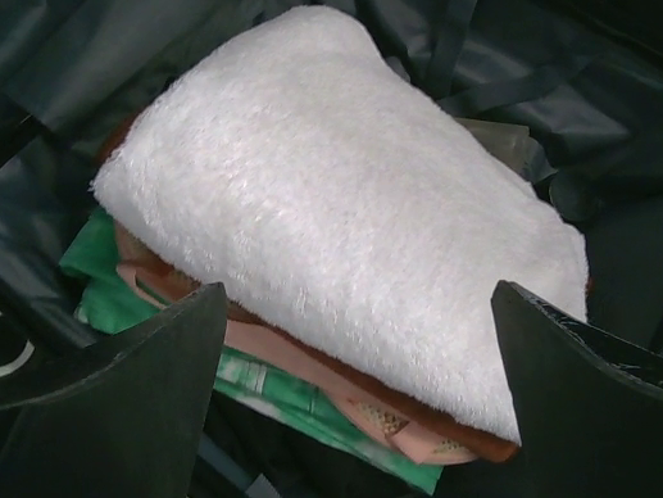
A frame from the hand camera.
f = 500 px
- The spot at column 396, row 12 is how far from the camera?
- About 43.6 centimetres.
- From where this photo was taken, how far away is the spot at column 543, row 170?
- Its depth is about 41.6 centimetres.
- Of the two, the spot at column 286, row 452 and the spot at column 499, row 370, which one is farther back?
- The spot at column 286, row 452, by depth.
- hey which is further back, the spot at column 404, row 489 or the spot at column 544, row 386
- Farther: the spot at column 404, row 489
